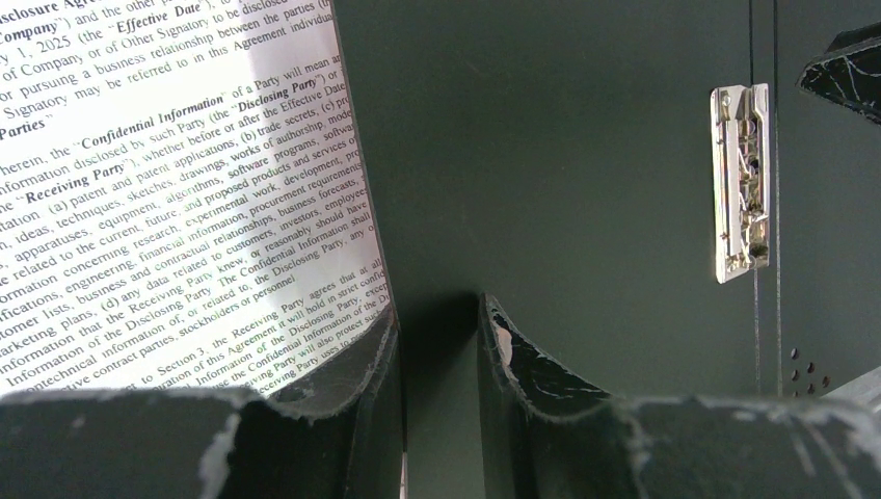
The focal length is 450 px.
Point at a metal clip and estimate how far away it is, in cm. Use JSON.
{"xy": [739, 103], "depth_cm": 22.3}
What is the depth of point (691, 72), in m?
0.206
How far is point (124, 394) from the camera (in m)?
0.034
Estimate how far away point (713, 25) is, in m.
0.208
